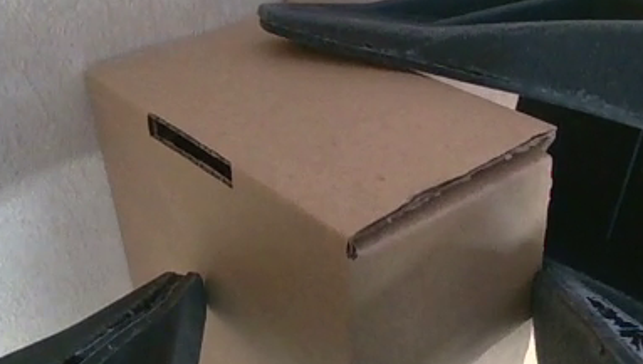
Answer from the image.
Question: i need the depth for point x=274, y=314
A) 130 mm B) 85 mm C) 55 mm D) 201 mm
Answer: A

Question: When you look at this photo, can you tell me which of the two, point x=423, y=326 or point x=593, y=207, is positioned farther away from the camera that took it?
A) point x=423, y=326 B) point x=593, y=207
Answer: B

Question: I want the depth gap: how far behind point x=455, y=218 is point x=81, y=113?
A) 53 mm B) 113 mm
Answer: A

Question: Estimate the distance that separates point x=197, y=247 and point x=274, y=314.
A) 10 mm B) 6 mm C) 27 mm D) 16 mm
Answer: C

Question: Depth to point x=197, y=247, please.
A) 149 mm B) 696 mm C) 249 mm D) 416 mm
Answer: A

Question: Distance from camera to point x=472, y=215: does it exceed 300 mm?
A) No B) Yes
Answer: A

Question: Length of the straight line joining point x=81, y=113 and point x=455, y=218?
A) 57 mm B) 95 mm
Answer: B

